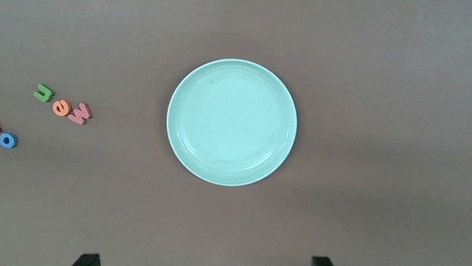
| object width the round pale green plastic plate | 0.195 m |
